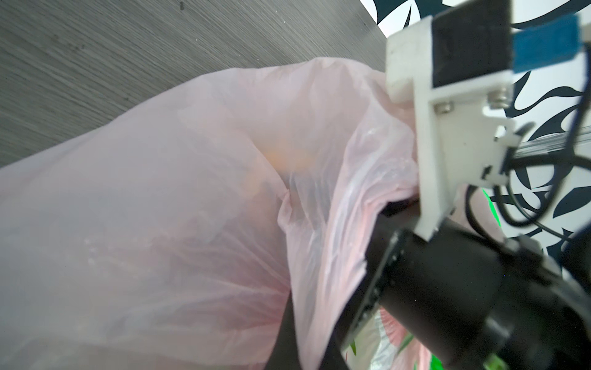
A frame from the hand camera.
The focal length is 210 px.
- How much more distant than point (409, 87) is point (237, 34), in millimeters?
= 143
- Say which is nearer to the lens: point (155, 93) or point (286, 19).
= point (155, 93)
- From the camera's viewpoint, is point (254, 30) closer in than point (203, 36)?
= nope
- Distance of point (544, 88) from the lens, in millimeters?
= 555
